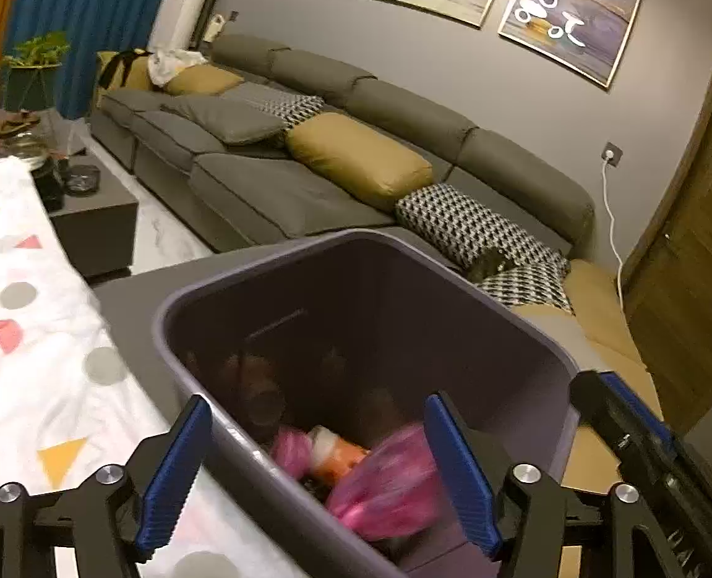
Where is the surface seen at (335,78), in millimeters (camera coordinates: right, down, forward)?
(-85, -1117, 1779)

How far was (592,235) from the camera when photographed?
1.478 m

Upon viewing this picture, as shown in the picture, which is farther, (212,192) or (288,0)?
(288,0)

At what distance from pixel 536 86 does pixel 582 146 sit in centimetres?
34.9

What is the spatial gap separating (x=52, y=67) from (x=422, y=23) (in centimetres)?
174.3

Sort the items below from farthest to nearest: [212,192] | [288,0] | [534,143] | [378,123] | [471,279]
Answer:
[288,0], [378,123], [534,143], [212,192], [471,279]

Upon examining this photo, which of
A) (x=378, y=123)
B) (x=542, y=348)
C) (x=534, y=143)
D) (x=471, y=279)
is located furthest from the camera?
(x=378, y=123)

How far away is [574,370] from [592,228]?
5.151 feet

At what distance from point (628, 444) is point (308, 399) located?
31.4 centimetres

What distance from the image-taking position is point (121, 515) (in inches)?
2.18

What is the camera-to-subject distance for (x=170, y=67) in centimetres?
189.6

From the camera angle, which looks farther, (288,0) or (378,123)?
(288,0)

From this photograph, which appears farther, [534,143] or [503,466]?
[534,143]

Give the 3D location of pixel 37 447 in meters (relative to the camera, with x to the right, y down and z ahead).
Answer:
(-0.157, 0.079, 0.124)

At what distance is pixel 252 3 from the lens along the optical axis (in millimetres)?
2173

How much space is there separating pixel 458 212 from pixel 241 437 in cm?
129.9

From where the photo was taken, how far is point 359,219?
1.337 meters

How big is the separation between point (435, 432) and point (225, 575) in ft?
0.393

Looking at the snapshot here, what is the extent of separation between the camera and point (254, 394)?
0.294 meters

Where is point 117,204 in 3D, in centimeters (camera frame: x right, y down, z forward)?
(-57.0, -21.2, 76.6)

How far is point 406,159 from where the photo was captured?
1.493 m

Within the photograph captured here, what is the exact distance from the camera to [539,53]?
1.386 metres

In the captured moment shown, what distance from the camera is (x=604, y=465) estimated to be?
1.182 feet
